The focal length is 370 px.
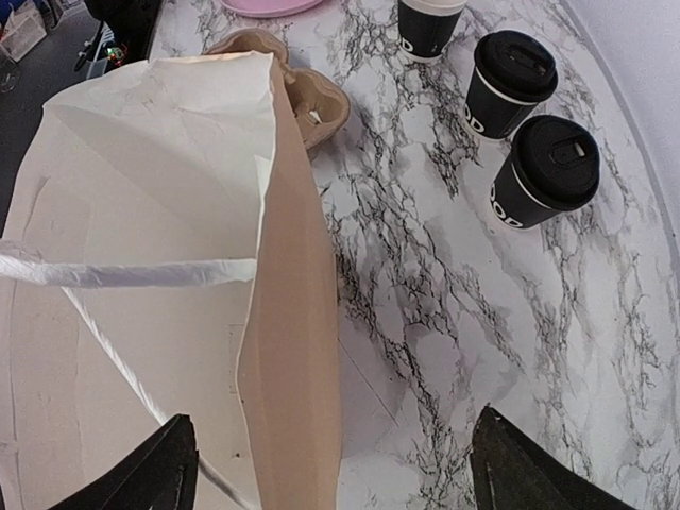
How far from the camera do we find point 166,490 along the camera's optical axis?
0.242 feet

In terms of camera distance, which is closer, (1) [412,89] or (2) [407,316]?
(2) [407,316]

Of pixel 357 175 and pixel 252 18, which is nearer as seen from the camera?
pixel 357 175

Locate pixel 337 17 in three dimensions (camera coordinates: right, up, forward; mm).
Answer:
(9, 340, 456)

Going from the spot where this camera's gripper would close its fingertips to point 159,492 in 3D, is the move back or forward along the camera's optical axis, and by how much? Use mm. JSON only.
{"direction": "back", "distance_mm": 23}

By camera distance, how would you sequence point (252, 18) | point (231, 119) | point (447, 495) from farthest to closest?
point (252, 18)
point (447, 495)
point (231, 119)

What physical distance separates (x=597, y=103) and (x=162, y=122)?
55.5cm

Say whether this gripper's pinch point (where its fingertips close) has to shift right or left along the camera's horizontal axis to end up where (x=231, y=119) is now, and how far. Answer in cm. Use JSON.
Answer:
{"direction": "left", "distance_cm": 4.2}

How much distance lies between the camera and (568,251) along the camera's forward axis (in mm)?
357

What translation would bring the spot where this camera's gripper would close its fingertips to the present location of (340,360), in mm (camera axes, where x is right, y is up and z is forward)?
(8, -52, 249)

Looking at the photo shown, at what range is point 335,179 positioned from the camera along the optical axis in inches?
15.37

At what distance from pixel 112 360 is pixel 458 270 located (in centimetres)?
39.1

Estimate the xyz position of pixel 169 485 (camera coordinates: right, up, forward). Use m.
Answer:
(-0.042, -0.060, 0.075)

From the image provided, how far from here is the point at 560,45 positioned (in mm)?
434

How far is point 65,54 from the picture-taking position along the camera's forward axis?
49.7 centimetres

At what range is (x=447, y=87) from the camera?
16.36 inches

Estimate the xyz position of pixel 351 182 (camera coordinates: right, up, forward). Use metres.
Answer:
(0.021, 0.075, 0.388)

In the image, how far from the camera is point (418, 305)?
13.90 inches

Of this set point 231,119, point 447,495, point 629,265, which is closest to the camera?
point 231,119

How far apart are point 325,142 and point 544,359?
1.110 ft

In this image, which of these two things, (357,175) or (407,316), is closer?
(407,316)

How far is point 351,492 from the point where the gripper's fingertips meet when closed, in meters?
0.286

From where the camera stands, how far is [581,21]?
45.2 cm

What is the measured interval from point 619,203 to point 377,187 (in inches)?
12.67

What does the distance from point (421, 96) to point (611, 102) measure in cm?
31.1

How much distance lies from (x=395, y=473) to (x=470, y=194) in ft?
0.987

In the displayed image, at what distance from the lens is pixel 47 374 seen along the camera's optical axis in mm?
346
